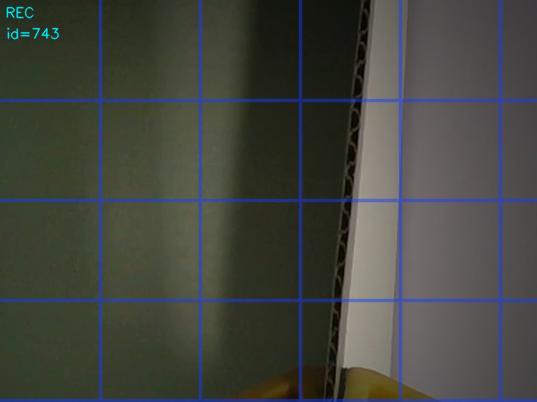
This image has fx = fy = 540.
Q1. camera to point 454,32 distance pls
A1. 0.452 m

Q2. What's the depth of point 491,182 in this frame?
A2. 0.450 m

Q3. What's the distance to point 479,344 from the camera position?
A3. 0.472 m

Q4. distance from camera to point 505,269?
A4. 0.451 m

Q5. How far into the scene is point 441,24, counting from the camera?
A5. 0.457 m

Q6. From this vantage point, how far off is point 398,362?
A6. 0.516 m

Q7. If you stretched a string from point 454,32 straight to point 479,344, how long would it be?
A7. 0.279 m

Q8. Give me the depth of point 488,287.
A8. 0.461 m

